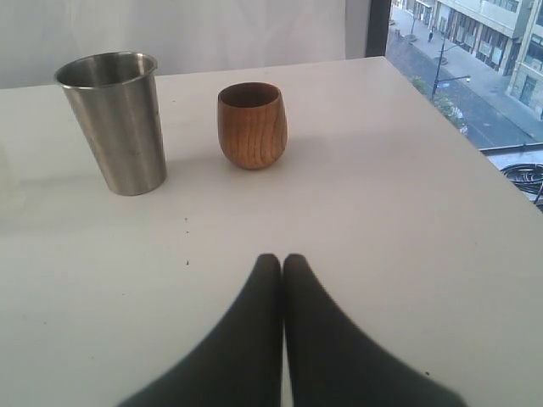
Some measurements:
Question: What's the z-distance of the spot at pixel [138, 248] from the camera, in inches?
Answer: Roughly 15.1 in

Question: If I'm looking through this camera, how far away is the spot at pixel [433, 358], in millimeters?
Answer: Roughly 287 mm

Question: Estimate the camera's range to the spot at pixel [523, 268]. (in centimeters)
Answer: Roughly 35.1 cm

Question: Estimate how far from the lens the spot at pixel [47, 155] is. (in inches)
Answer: Roughly 20.6 in

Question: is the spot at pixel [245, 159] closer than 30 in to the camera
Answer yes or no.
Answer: Yes

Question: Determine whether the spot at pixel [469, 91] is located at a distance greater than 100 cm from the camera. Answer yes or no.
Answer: Yes

